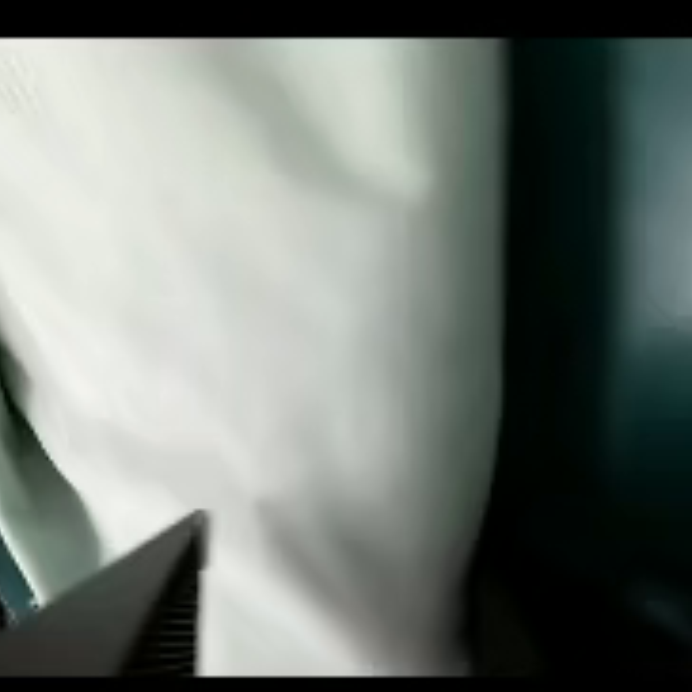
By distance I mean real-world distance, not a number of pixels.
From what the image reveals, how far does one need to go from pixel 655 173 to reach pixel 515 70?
0.020 metres

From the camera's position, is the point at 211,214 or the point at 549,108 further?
the point at 211,214

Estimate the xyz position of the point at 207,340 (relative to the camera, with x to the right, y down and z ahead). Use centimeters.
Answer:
(-2.6, -0.1, 15.9)

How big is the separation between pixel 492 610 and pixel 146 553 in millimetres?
56

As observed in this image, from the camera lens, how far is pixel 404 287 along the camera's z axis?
11.4cm

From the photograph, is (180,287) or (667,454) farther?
(180,287)

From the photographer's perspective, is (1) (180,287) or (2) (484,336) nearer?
(2) (484,336)

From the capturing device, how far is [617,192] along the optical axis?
0.326 feet

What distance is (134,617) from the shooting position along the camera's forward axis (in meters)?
0.119

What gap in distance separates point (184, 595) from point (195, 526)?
0.62 inches

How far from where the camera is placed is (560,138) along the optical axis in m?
0.102

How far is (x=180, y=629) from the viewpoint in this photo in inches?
5.60

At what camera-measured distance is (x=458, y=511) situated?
12.6 cm

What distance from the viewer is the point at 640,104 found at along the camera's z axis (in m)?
0.096

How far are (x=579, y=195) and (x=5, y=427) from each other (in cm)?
21.3

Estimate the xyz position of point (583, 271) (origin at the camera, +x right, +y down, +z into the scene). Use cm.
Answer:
(2.8, -0.9, 10.6)

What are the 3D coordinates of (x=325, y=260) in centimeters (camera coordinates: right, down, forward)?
(-0.3, -1.2, 12.4)

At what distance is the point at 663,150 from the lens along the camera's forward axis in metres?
0.097

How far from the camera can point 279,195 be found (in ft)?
0.414
